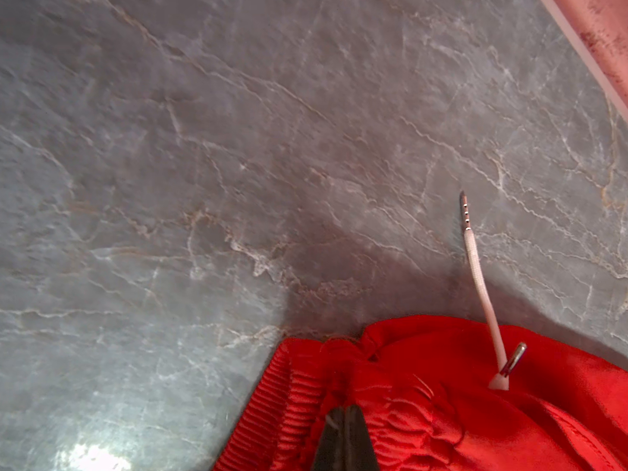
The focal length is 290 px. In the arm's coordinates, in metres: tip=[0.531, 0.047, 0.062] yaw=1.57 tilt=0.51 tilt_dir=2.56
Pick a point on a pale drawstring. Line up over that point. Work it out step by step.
Pale drawstring: at (507, 365)
Going straight down, the gripper lands at: (326, 393)
Gap right in the image ≈ 0.100 m
Gap up in the image ≈ -0.005 m (as if seen from straight overhead; perspective puts the point's pixel above the landing spot)
Image right, in the arm's axes = (cos(yaw), sin(yaw)) = (cos(1.57), sin(1.57)) = (0.001, 1.000)
Image up, in the arm's axes = (-sin(yaw), cos(yaw)) = (-1.000, 0.001)
Move = gap right × image right + gap up × image up = 0.100 × (0.001, 1.000) + (-0.005) × (-1.000, 0.001) = (0.005, 0.100) m
Target = tip + move = (0.531, 0.047) + (0.005, 0.100) = (0.536, 0.147) m
Length of the move = √(0.005² + 0.100²) = 0.100 m
Lined up before moving (within 0.02 m)? 0.100 ≥ 0.02, so no
